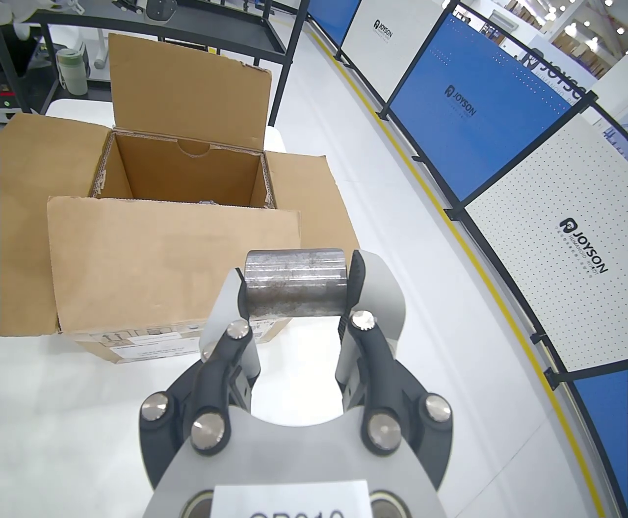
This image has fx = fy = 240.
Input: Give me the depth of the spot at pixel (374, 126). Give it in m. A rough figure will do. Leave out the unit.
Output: 2.39
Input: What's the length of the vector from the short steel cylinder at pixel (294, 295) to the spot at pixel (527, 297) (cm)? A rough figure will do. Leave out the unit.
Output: 228
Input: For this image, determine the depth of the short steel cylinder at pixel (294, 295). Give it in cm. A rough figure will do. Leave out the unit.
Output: 11
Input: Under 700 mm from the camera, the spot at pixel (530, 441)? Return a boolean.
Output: false
